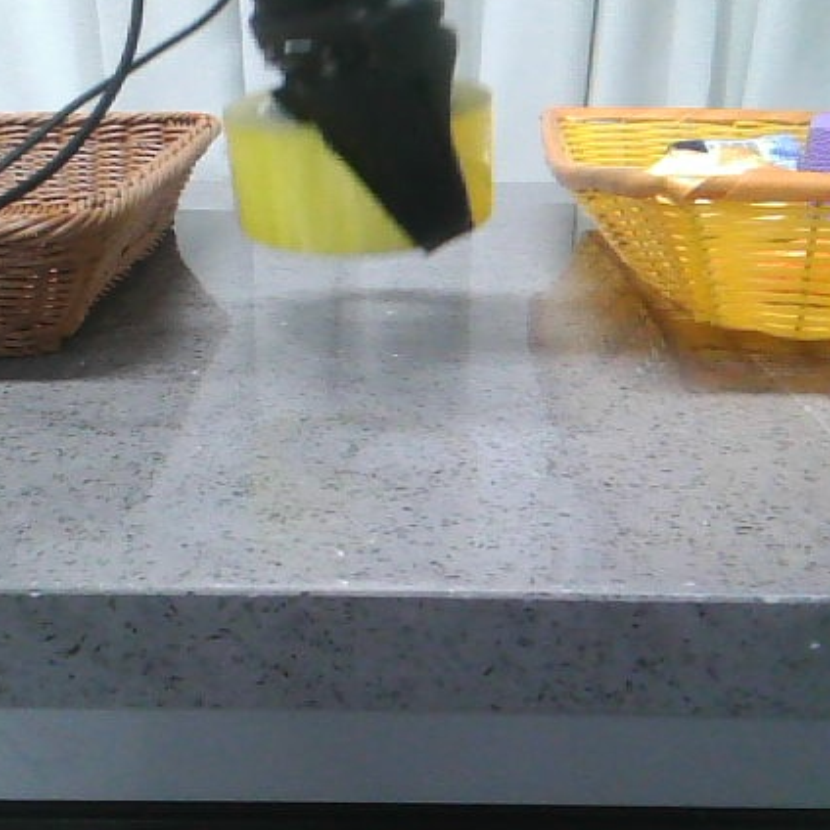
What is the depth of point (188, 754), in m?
0.296
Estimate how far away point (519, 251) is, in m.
0.849
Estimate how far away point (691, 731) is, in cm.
29.0
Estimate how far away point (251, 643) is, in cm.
25.6
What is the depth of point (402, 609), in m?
0.252
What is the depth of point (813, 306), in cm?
35.9
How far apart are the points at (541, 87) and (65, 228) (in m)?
0.554
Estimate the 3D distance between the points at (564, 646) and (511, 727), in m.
0.048
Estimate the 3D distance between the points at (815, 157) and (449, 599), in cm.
48.9
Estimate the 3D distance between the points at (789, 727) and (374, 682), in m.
0.130
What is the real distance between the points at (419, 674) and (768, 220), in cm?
20.5
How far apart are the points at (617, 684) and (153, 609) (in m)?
0.125
